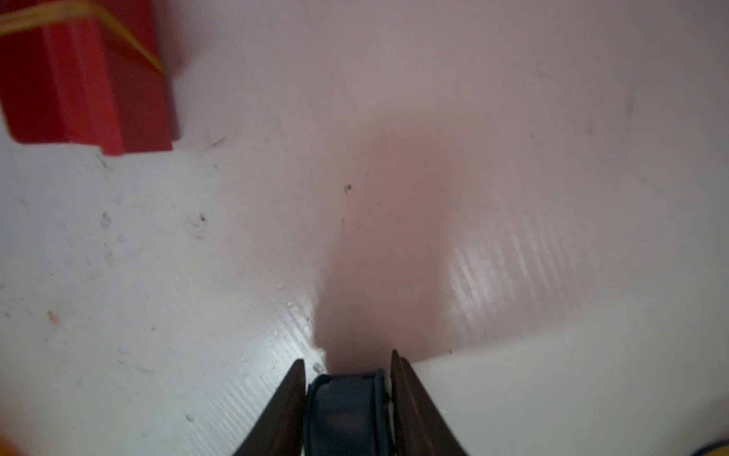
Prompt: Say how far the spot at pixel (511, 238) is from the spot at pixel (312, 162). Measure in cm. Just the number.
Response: 6.7

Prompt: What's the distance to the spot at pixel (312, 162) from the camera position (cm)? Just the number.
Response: 8.1

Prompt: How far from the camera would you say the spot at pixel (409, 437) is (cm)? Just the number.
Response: 7.3

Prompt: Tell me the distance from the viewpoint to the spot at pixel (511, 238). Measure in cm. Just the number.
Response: 8.1

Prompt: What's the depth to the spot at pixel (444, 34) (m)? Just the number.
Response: 0.067

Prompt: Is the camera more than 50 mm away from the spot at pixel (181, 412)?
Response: yes

